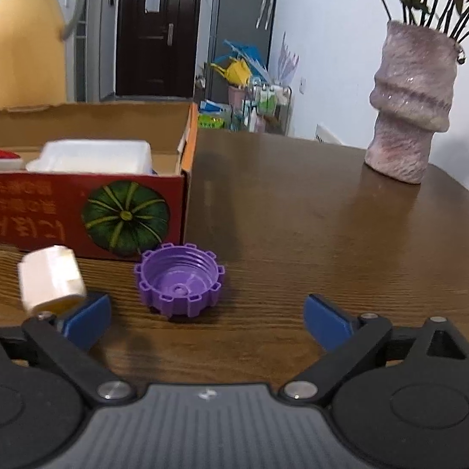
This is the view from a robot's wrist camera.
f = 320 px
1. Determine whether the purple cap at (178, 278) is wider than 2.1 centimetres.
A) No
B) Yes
B
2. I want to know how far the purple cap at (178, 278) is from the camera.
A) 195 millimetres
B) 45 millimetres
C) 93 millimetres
A
